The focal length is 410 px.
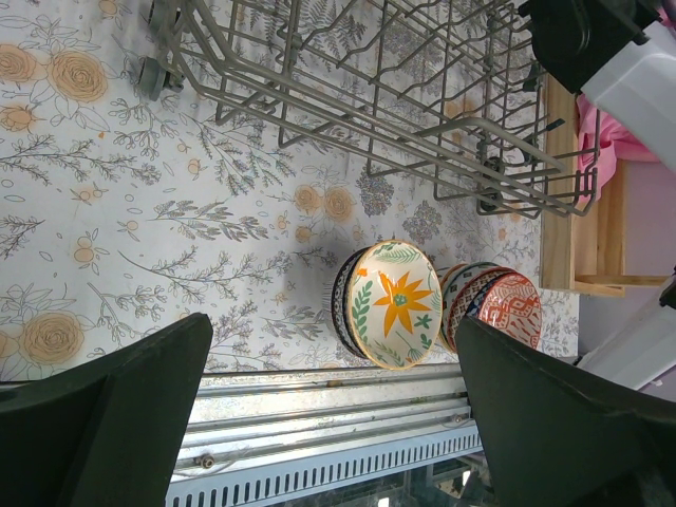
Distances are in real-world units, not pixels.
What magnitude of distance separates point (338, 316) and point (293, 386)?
0.345 ft

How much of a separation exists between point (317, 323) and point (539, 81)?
47.3cm

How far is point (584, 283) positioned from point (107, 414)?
0.821 metres

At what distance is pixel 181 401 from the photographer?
0.122m

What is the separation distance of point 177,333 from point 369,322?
1.034 ft

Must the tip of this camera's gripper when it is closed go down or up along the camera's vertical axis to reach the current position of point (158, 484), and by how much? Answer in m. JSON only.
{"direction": "down", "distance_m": 0.041}

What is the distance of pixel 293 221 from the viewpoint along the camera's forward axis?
429 mm

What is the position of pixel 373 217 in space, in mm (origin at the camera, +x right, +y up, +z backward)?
(39, 52, -495)

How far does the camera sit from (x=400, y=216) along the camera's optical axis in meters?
0.522

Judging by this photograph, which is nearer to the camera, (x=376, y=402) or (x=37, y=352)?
(x=37, y=352)

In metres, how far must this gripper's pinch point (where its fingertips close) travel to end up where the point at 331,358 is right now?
0.318

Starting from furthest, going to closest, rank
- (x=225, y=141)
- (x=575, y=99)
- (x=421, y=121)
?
(x=575, y=99)
(x=421, y=121)
(x=225, y=141)

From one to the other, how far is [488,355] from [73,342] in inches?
12.51

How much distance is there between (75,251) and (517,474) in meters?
0.334

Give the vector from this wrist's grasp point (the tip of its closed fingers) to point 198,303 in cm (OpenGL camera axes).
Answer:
(-12.5, -2.0, -22.0)

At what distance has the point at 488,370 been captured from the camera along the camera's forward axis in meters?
0.117

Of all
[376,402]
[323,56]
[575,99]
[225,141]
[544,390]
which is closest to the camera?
[544,390]

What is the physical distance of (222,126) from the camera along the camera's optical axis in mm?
385

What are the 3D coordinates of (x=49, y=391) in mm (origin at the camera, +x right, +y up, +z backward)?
(-54, -24, -75)

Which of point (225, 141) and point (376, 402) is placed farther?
point (376, 402)

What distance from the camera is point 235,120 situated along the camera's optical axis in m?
0.393

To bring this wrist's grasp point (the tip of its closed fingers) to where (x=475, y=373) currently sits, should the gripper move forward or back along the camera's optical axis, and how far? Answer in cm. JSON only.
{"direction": "back", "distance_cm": 2.1}

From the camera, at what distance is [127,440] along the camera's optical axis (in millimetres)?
92

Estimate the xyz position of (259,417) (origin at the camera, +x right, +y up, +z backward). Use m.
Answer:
(-0.080, -0.154, -0.401)

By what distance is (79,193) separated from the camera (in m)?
0.317

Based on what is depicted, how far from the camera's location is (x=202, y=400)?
1.212 feet

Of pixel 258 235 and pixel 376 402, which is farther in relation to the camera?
pixel 376 402
